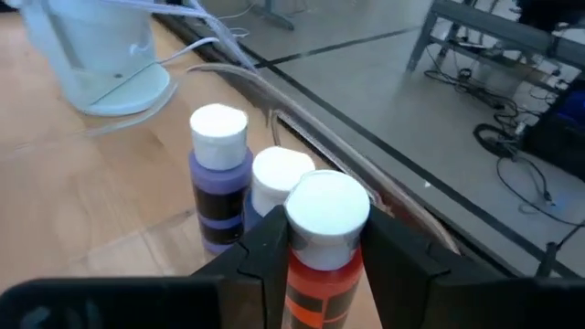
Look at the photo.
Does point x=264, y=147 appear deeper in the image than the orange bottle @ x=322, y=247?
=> Yep.
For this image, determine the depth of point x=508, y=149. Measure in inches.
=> Roughly 65.0 in from the viewpoint.
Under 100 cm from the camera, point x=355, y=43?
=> Nope.
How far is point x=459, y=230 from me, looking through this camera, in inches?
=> Roughly 9.4 in.
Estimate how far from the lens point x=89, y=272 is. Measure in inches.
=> 7.3 in from the camera.
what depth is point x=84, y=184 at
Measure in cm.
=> The depth is 23.4 cm.
